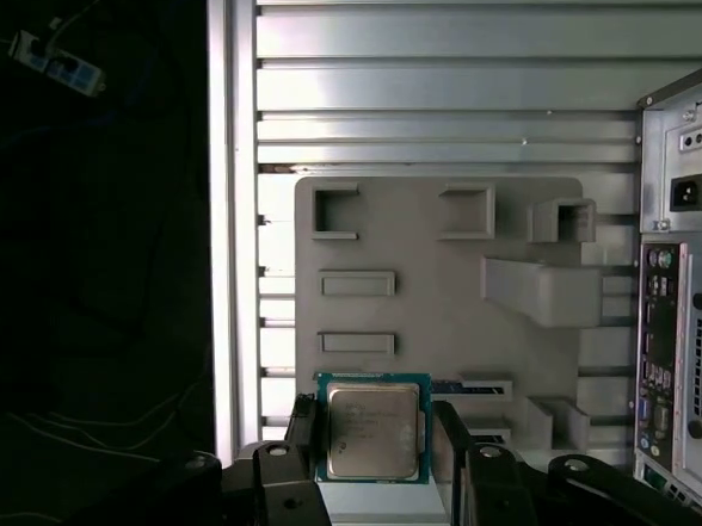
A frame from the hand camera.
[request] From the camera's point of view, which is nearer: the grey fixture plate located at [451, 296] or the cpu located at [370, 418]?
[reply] the cpu
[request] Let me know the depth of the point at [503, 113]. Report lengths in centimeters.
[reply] 36.0 centimeters
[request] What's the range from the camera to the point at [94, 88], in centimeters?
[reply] 119.0 centimeters
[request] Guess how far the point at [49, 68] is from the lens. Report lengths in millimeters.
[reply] 1189 millimeters
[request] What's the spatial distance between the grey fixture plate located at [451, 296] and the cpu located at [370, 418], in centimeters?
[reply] 21.9 centimeters
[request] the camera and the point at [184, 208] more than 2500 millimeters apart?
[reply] no
